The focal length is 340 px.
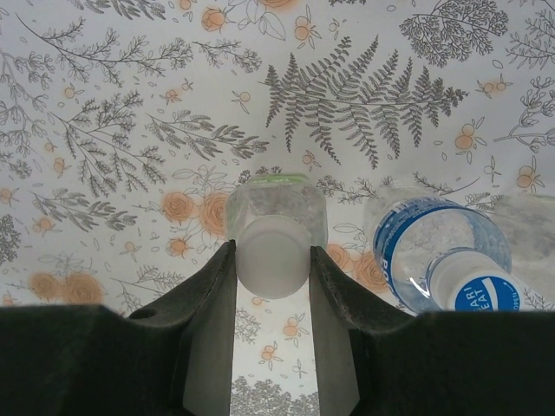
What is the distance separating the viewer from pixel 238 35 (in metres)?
0.276

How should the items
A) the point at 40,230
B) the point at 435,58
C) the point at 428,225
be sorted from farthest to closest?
the point at 40,230 → the point at 435,58 → the point at 428,225

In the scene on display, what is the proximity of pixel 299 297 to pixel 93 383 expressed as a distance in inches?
11.32

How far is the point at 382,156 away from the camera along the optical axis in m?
0.281

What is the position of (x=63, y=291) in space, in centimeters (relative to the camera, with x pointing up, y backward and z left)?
(-8.7, -34.8, 22.2)

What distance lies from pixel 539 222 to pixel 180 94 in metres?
0.317

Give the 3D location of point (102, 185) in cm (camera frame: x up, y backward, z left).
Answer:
(2.0, -31.8, 16.5)

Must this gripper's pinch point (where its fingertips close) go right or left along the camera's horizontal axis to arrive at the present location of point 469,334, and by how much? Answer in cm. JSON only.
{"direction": "right", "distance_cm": 2.1}

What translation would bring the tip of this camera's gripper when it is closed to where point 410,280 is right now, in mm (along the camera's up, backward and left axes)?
(-18, -24, -69)

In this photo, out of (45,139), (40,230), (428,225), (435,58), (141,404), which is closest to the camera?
(141,404)

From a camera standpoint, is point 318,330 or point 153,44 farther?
point 153,44

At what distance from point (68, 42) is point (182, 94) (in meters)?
0.112

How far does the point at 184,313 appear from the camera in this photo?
73mm

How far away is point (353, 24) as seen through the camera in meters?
0.264

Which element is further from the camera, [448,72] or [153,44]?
[153,44]

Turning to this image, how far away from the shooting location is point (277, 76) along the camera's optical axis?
27.9 cm

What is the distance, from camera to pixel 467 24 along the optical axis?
0.834ft

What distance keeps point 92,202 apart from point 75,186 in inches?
0.87

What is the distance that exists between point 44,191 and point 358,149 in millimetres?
298

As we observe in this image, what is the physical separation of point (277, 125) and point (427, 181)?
0.436ft

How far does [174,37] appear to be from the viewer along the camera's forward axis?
28.2 cm

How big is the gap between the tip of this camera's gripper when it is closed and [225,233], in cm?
16.7

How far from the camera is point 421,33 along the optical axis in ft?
0.850

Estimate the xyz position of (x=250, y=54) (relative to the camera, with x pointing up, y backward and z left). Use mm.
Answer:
(125, -277, 24)

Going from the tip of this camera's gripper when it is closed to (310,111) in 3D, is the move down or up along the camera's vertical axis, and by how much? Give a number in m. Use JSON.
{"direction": "up", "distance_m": 0.098}

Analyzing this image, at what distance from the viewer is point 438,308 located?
16.8cm

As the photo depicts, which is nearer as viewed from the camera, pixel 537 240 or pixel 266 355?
pixel 537 240
